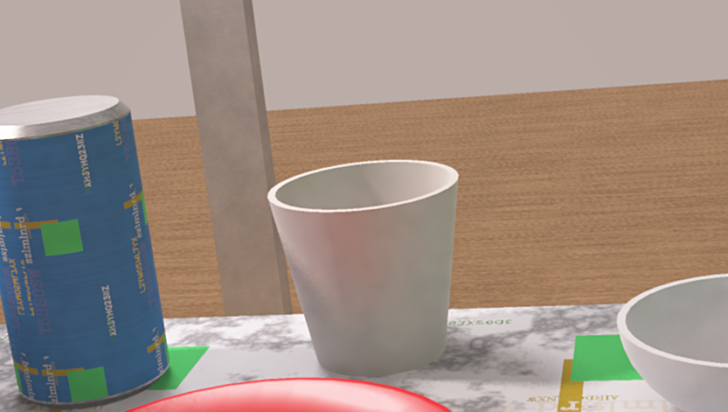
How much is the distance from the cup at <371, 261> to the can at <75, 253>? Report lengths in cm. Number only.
11.9
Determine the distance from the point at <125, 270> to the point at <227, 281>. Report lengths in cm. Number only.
162.0
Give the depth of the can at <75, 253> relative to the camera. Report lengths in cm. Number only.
53.0
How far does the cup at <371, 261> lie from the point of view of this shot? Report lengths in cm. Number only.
52.7
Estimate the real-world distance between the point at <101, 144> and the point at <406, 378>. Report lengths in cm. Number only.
15.7
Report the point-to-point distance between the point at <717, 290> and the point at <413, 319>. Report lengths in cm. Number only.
12.2
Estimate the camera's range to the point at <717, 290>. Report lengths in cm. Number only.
52.1
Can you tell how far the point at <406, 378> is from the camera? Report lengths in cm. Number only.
54.4
